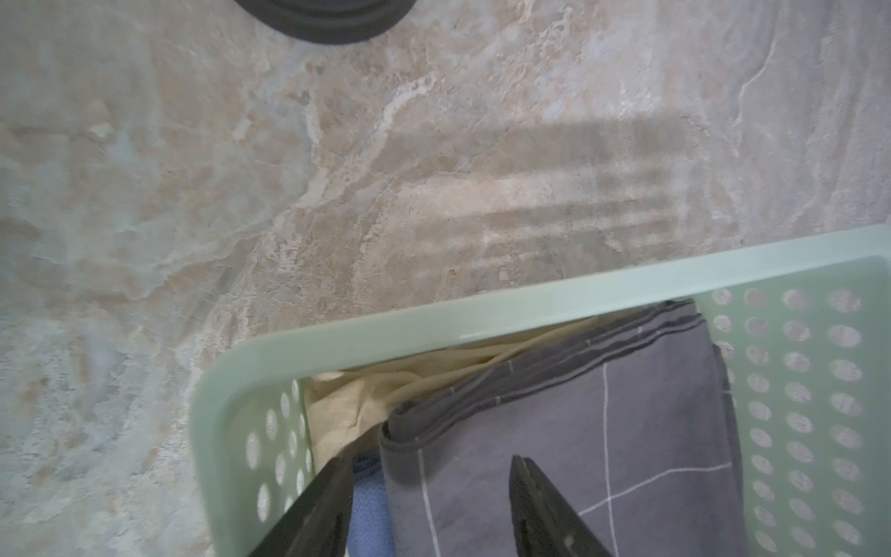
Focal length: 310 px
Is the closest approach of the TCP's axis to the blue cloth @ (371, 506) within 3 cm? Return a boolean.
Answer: false
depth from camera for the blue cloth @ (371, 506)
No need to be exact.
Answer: 12 cm
